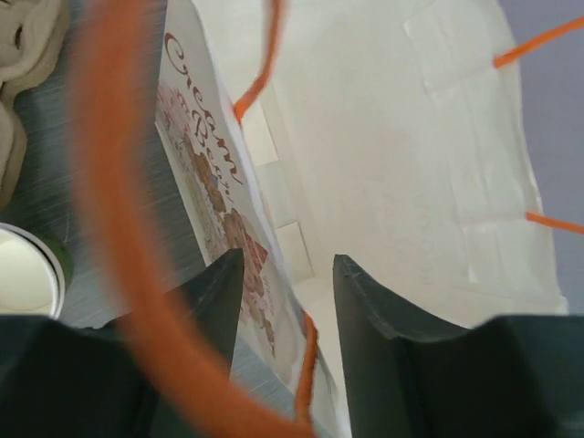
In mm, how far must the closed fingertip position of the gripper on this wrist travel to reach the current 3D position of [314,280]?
222

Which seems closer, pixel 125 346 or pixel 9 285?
pixel 125 346

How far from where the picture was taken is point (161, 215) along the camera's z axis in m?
0.353

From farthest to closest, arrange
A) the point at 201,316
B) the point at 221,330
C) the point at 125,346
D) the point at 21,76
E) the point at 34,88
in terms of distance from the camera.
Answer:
the point at 34,88
the point at 21,76
the point at 221,330
the point at 201,316
the point at 125,346

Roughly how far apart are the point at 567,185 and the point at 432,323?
19.9 centimetres

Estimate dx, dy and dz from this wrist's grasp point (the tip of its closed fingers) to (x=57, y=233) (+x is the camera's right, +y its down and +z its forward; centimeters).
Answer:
(-20.8, -0.5, 16.7)

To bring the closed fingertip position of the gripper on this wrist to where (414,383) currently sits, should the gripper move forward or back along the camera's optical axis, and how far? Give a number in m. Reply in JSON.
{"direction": "back", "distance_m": 0.093}

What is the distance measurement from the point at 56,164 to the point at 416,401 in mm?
355

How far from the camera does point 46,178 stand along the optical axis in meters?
0.313

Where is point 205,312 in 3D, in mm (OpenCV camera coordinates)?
(-22, 23, 89)

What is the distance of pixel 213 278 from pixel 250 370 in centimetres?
31.6

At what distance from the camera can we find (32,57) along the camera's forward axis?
0.834 feet

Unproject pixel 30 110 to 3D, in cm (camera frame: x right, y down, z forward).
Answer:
(-22.9, -9.4, 30.8)

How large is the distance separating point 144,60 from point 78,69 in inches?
2.32

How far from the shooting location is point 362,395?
90 mm

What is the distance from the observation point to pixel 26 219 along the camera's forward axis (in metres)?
0.307

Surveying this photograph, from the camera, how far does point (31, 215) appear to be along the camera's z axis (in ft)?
1.013

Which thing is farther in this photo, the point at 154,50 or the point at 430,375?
the point at 154,50

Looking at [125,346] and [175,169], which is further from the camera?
[175,169]

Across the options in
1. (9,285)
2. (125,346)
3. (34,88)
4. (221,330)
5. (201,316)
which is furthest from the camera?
(34,88)

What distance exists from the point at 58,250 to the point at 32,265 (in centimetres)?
2.2

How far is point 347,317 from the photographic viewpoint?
115mm

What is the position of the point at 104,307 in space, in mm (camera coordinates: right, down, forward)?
(-177, 84, 333)

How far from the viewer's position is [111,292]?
33.5cm

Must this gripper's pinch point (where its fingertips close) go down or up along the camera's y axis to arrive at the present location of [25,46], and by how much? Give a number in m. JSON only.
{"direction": "up", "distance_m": 0.144}

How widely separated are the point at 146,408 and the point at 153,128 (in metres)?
0.335

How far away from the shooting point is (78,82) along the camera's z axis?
32.5cm
